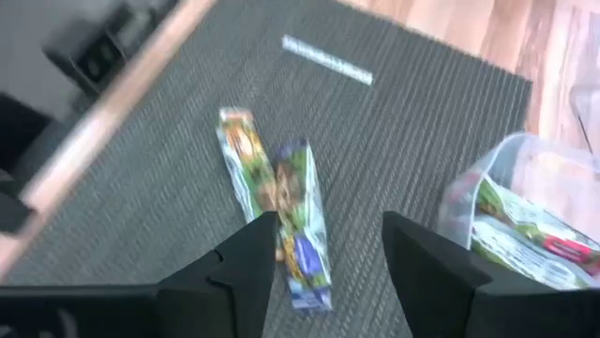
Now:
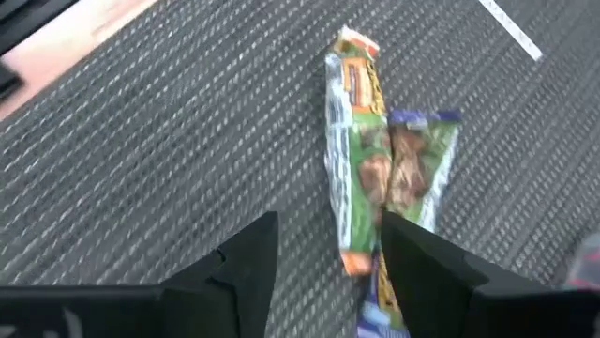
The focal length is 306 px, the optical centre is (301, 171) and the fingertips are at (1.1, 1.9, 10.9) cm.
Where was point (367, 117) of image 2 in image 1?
[252, 161]
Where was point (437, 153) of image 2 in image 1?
[300, 166]
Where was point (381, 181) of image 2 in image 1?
[271, 197]
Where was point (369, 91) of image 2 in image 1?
[249, 144]
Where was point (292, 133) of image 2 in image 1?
[212, 188]
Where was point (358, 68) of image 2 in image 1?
[237, 132]
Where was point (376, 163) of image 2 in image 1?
[265, 188]
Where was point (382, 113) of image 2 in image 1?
[263, 155]
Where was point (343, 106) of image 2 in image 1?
[234, 160]
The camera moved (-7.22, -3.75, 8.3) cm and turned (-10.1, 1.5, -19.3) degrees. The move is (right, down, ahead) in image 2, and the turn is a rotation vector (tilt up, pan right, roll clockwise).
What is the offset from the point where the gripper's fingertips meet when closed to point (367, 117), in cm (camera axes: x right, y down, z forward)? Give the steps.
Match in image 1: (252, 161)
Lens distortion: small
Corrected for the turn = (252, 161) rotated by (10.1, -1.5, 19.3) degrees = (258, 89)
Disparity in x = 258 - 367 = -109 px
Pixels from centre = 258 - 301 = -43 px
Depth = (focal length × move right - pixels from centre × move ahead) / disparity = (306 × (-7.22) - (-43) × 8.3) / (-109) = (-2209.32 - (-356.9)) / (-109) = -1852.42 / (-109) = 17.0 cm
Right of the camera = (x - centre x) × depth / focal length = (367 - 301) × 17.0 / 306 = 3.7 cm
Down from the camera = (y - centre y) × depth / focal length = (117 - 171) × 17.0 / 306 = -3.0 cm
Offset = (right, down, depth) - fingertips = (3.7, -3.0, 17.0) - (1.1, 1.9, 10.9) = (2.6, -4.9, 6.1) cm
Would the fingertips close on that exact spot? no
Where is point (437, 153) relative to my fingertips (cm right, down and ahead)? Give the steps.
Match in image 1: (300, 166)
Lens distortion: small
Corrected for the turn = (300, 166) rotated by (10.1, -1.5, 19.3) degrees = (303, 111)
Disparity in x = 303 - 437 = -134 px
Pixels from centre = 303 - 301 = 2 px
Depth = (focal length × move right - pixels from centre × move ahead) / disparity = (306 × (-7.22) - 2 × 8.3) / (-134) = (-2209.32 - 16.6) / (-134) = -2225.92 / (-134) = 16.6 cm
Right of the camera = (x - centre x) × depth / focal length = (437 - 301) × 16.6 / 306 = 7.4 cm
Down from the camera = (y - centre y) × depth / focal length = (153 - 171) × 16.6 / 306 = -1.0 cm
Offset = (right, down, depth) - fingertips = (7.4, -1.0, 16.6) - (1.1, 1.9, 10.9) = (6.3, -2.9, 5.7) cm
Would the fingertips close on that exact spot? no
